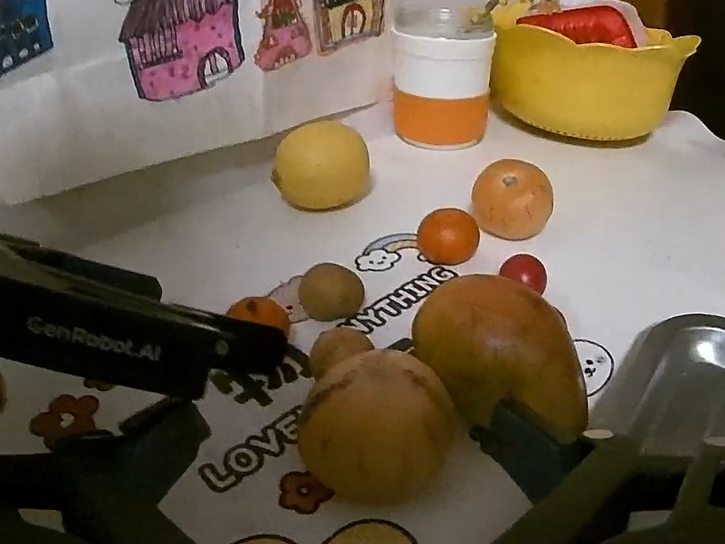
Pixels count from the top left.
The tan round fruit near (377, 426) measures 0.048 metres across.
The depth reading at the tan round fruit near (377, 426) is 0.159 metres.
